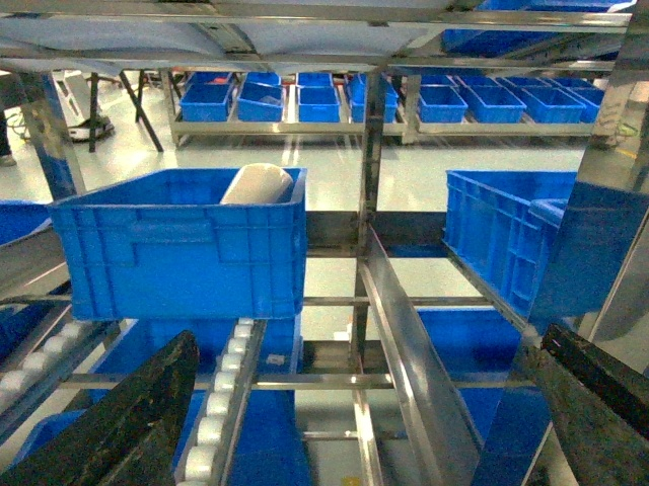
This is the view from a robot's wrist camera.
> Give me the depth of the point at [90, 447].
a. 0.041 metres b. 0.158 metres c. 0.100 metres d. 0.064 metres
d. 0.064 metres
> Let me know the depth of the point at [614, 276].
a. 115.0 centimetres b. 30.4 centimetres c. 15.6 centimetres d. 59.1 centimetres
c. 15.6 centimetres
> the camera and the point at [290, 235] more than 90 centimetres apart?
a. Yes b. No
b. No
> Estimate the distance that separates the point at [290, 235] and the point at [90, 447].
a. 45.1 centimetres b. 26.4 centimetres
a. 45.1 centimetres
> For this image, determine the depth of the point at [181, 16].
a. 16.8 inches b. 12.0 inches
b. 12.0 inches
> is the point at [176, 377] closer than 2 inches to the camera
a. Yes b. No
b. No
